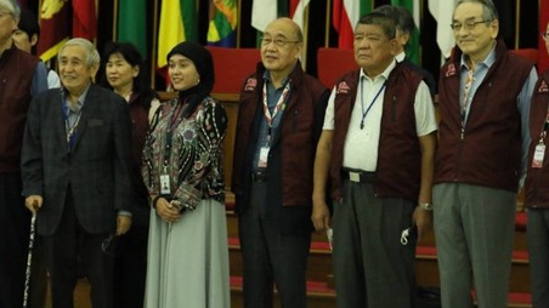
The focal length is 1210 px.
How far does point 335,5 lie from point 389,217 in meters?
3.62

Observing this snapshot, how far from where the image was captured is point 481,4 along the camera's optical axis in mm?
5138

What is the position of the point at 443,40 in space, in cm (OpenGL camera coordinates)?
(117, 78, -830)

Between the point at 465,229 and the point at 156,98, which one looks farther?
the point at 156,98

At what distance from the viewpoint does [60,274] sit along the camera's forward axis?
546cm

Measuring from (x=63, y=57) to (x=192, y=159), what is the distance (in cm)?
78

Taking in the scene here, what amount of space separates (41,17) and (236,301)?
11.0 feet

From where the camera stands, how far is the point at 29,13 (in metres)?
6.55

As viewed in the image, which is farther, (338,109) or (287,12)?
(287,12)

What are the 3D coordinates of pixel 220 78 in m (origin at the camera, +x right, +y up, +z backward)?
(-0.35, 0.49, -7.70)

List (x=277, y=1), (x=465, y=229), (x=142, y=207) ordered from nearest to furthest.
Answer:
(x=465, y=229) → (x=142, y=207) → (x=277, y=1)

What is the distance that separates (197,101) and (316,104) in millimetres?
551

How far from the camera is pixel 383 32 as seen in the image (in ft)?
17.5

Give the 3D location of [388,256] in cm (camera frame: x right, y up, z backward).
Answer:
(49, -44, -519)

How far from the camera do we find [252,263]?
5560mm

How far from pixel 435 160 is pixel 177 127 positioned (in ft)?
3.79

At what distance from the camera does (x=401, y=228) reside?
203 inches

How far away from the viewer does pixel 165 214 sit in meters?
5.36

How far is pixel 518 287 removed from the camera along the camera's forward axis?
247 inches

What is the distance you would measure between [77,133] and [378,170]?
1.38 metres

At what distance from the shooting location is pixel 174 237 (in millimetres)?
5390

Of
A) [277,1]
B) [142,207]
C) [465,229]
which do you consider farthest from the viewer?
[277,1]
